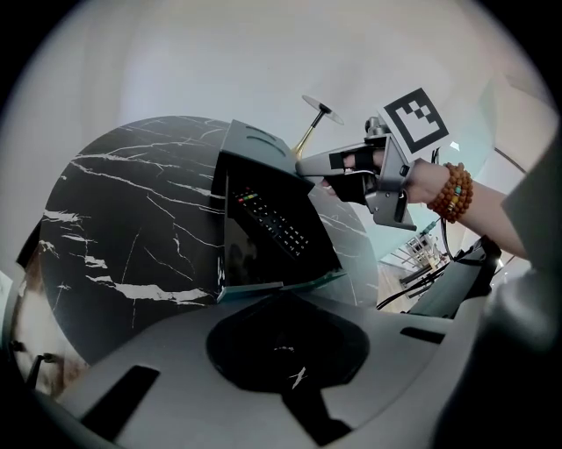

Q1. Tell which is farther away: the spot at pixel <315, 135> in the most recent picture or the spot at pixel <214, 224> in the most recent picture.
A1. The spot at pixel <315, 135> in the most recent picture.

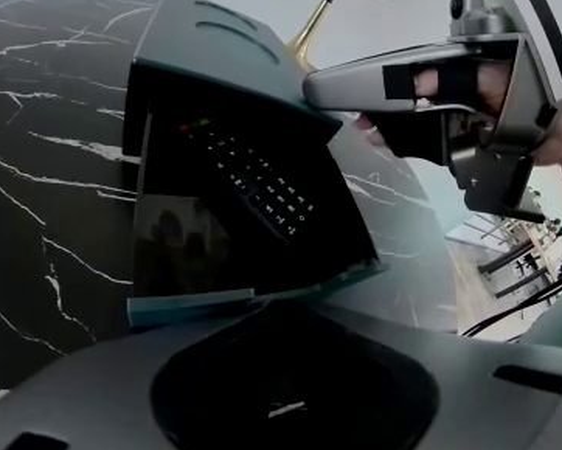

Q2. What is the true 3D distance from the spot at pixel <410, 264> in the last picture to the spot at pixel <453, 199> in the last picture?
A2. 1.37 metres.

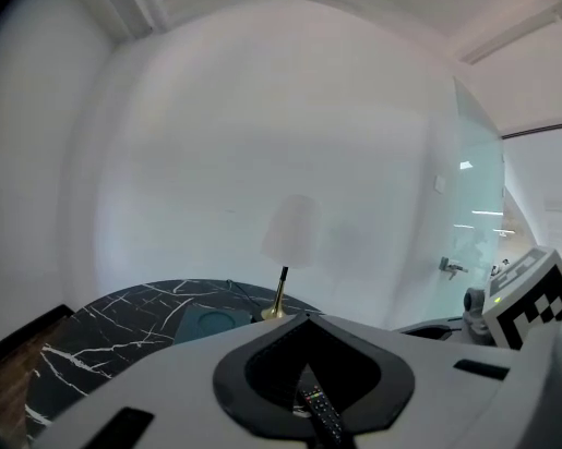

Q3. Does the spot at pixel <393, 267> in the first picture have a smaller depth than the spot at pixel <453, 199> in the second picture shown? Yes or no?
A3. No.

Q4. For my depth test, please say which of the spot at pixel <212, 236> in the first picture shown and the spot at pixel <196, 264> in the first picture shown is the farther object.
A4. The spot at pixel <212, 236> in the first picture shown.

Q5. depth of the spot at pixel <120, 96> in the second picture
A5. 0.15 metres.

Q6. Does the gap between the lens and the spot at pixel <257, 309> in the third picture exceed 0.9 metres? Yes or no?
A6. No.

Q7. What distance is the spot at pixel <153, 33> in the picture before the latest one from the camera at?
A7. 0.11 metres.

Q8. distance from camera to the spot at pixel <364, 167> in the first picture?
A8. 0.13 metres.

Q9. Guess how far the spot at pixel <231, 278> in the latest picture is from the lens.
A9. 0.68 metres.

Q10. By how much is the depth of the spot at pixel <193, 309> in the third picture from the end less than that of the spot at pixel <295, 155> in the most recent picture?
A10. 0.57 metres.

